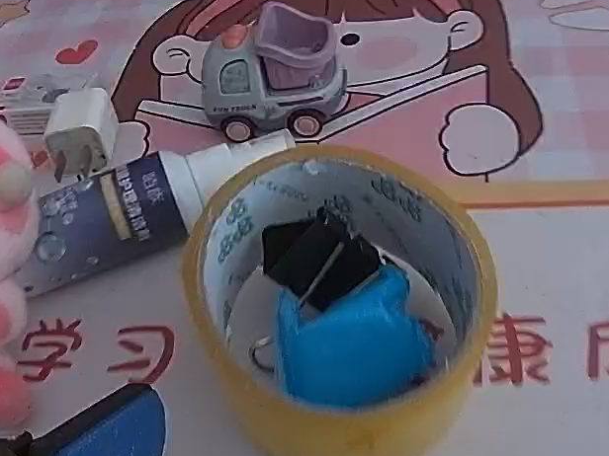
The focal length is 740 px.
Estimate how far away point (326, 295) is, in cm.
21.7
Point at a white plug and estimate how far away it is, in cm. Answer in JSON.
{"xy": [81, 132], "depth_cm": 29.0}
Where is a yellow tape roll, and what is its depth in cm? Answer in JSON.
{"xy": [340, 310], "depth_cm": 20.3}
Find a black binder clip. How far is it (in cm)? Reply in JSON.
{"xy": [323, 266], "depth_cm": 21.7}
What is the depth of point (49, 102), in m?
0.32
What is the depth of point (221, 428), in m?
0.22
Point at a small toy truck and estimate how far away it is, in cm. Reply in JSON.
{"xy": [274, 78], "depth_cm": 29.4}
